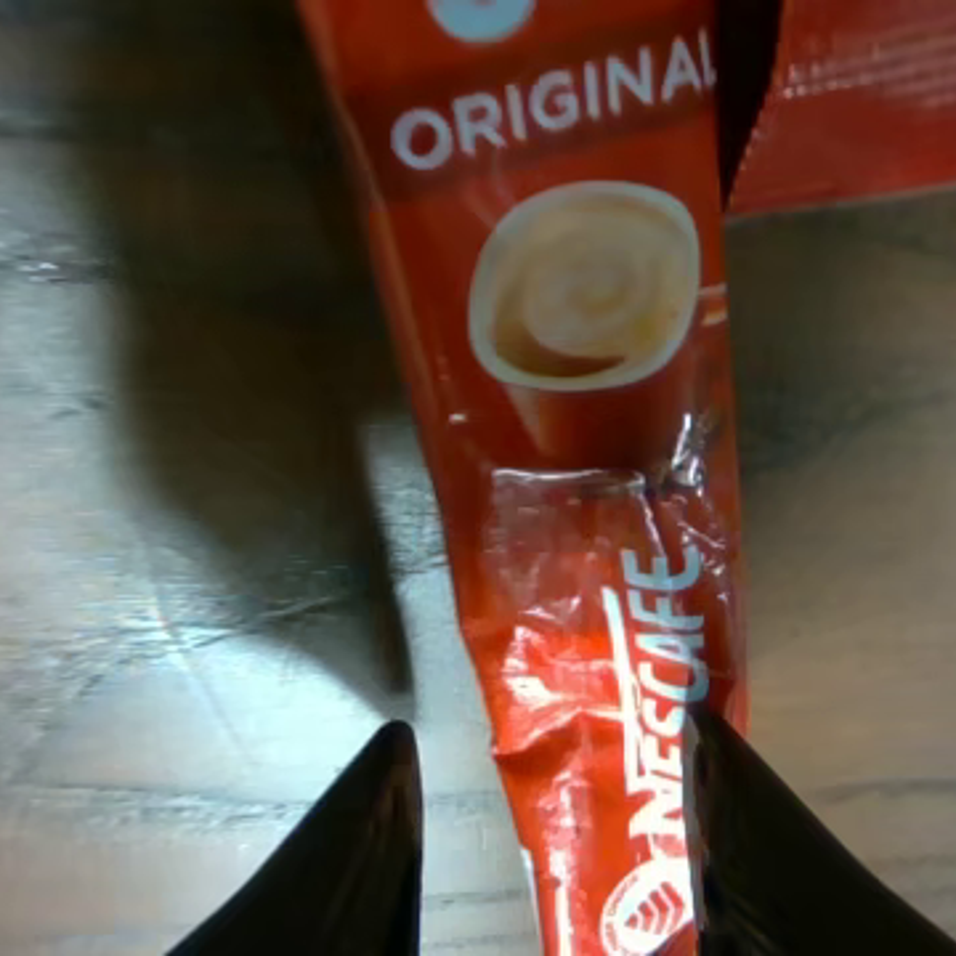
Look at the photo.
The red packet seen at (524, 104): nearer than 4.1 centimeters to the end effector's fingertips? nope
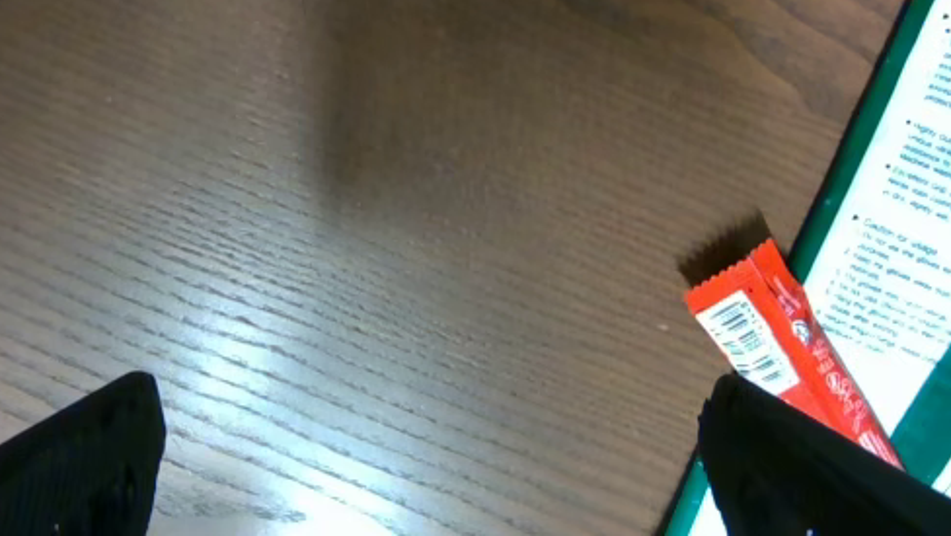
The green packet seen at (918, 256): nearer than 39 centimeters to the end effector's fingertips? yep
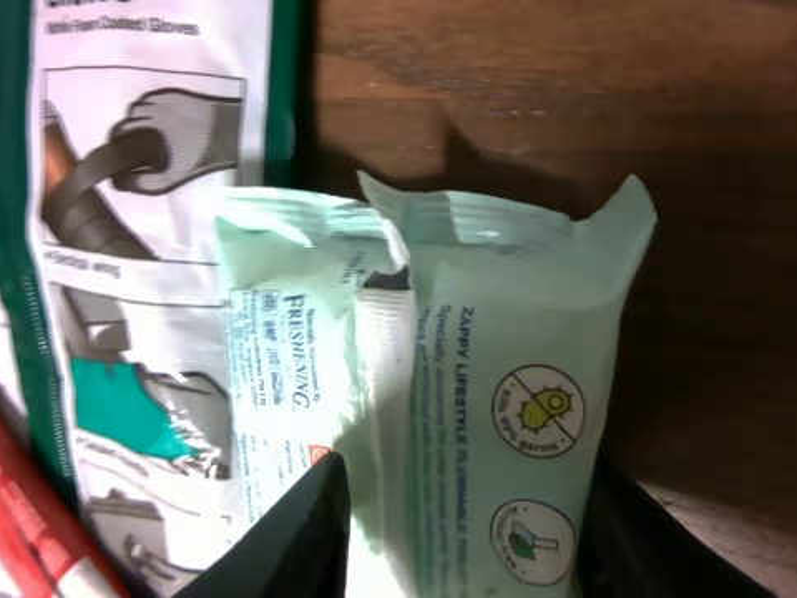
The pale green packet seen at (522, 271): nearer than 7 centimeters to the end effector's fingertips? yep
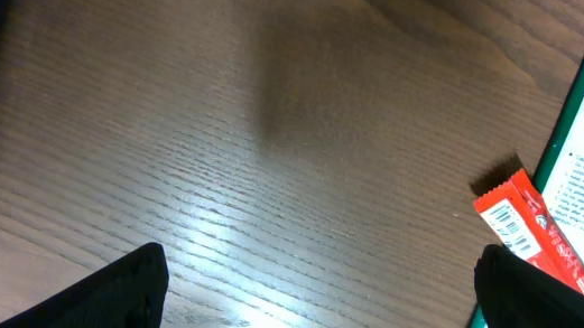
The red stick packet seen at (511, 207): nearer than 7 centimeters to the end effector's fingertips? nope
